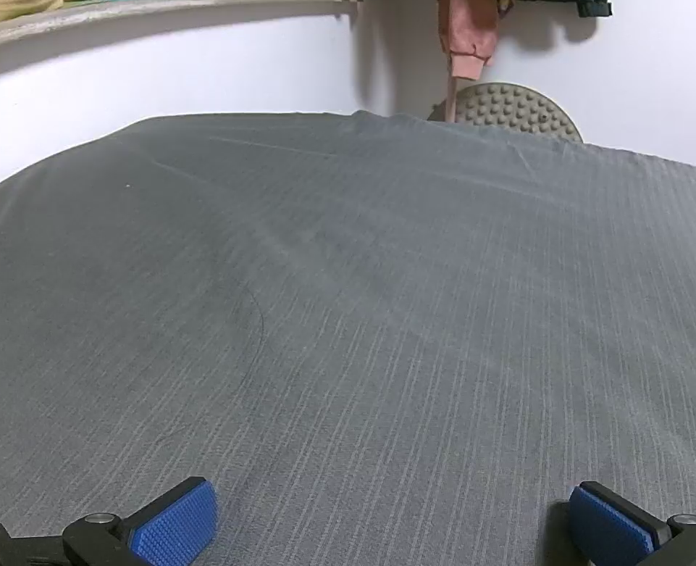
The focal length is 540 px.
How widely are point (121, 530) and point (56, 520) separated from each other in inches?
2.37

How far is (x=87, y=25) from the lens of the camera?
0.506 m

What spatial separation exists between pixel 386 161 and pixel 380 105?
1.108 metres

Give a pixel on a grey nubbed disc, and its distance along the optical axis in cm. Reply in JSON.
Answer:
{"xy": [510, 108], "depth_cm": 146.4}

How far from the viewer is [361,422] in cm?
17.1

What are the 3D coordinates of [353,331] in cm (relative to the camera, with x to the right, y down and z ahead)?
(0.2, 1.9, 21.3)

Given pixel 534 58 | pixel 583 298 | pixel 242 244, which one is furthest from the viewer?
pixel 534 58

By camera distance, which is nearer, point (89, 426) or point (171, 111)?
point (89, 426)

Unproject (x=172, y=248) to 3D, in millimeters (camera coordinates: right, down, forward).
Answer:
(-94, -20, 285)

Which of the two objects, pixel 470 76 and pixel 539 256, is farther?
pixel 470 76

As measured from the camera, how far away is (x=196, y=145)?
45.8 centimetres

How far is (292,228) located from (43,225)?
17.8 cm

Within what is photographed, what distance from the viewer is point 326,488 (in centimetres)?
14.7

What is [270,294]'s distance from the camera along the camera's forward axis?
0.786 ft

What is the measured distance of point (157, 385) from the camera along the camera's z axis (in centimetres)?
18.8

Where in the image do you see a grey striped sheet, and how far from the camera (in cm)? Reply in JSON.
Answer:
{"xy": [381, 288], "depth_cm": 24.1}

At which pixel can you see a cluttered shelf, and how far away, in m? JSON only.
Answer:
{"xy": [104, 10], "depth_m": 0.494}

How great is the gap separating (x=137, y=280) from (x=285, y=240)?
0.079m

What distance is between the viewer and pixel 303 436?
0.165 m

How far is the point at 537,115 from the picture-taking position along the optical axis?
1.452 metres
